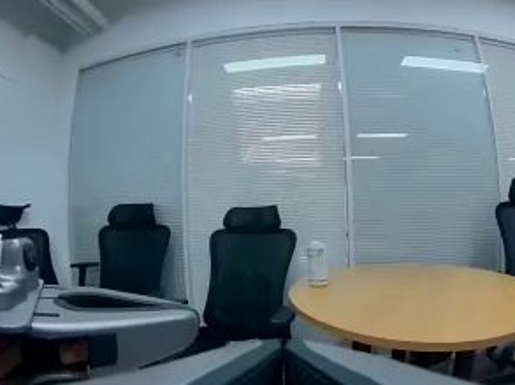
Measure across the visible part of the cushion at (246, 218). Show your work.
Real span ≈ 34.8 cm
Edges: (224, 218), (280, 218)
Apparent span = 280 - 224 = 56 px
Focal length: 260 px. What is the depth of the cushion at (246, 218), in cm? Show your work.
Distance = focal length * real span / apparent span = 260 * 34.8 / 56 = 161.6 cm
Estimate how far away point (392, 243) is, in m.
1.63
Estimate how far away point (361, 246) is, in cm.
164.8
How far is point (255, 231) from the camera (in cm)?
154.7
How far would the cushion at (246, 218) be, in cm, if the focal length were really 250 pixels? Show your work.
Distance = focal length * real span / apparent span = 250 * 34.8 / 56 = 155.4 cm
